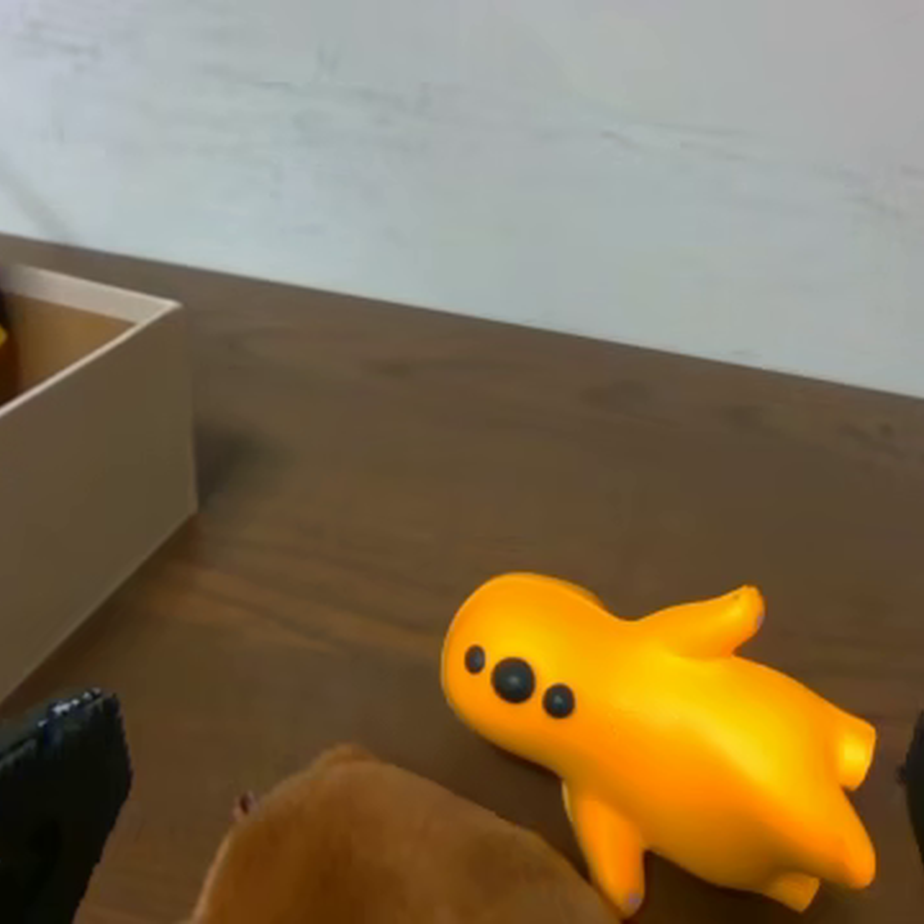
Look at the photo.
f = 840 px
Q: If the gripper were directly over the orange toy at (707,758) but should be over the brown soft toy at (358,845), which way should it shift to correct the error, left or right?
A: Left.
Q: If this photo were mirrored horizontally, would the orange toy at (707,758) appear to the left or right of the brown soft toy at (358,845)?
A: Left.
